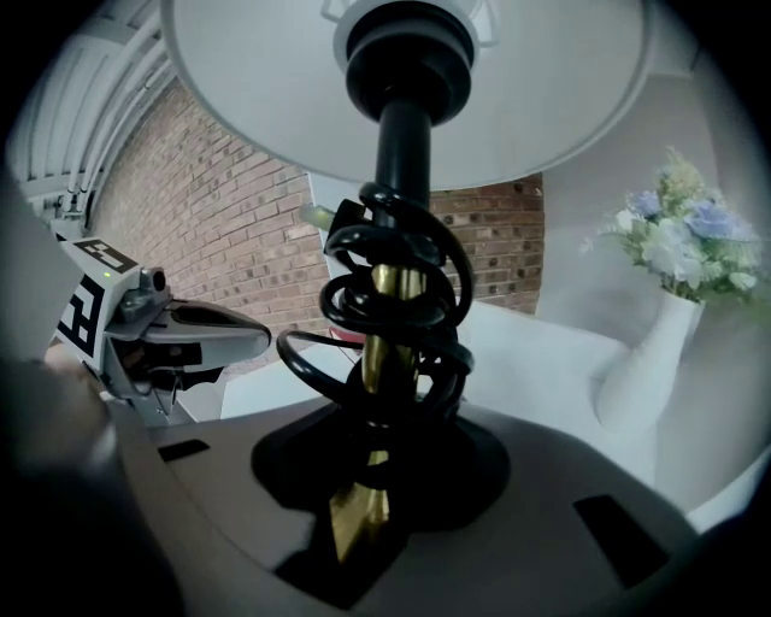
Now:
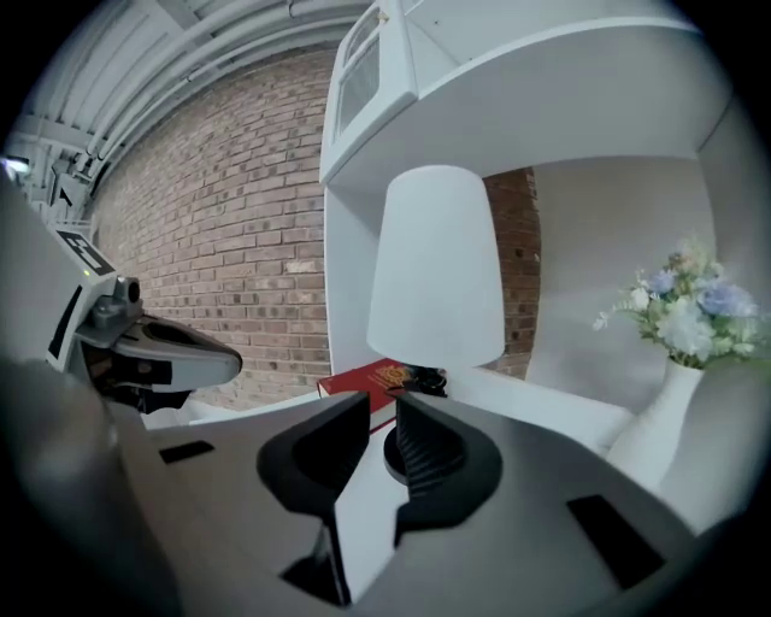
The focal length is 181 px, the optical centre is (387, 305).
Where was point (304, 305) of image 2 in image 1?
[311, 266]
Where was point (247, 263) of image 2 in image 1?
[252, 239]
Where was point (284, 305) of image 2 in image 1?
[293, 270]
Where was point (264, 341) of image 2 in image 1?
[282, 306]
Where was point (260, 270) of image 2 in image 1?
[265, 242]
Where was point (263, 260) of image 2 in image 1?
[265, 233]
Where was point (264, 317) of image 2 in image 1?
[277, 284]
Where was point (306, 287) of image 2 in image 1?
[309, 249]
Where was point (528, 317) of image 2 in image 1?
[533, 254]
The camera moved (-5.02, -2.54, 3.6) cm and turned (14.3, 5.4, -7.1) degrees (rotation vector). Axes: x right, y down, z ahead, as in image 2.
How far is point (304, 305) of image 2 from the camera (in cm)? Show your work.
In image 1: (311, 266)
Lens distortion: small
Without the rotation = (311, 266) rotated by (-14.3, -5.4, 7.1) degrees = (295, 301)
Parallax in x = 295 − 304 = -9 px, too small to triangulate
Estimated depth ≈ 65.6 cm
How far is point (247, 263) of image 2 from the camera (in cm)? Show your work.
In image 1: (252, 239)
Lens distortion: too large to triangulate
Estimated depth ≈ 62.3 cm
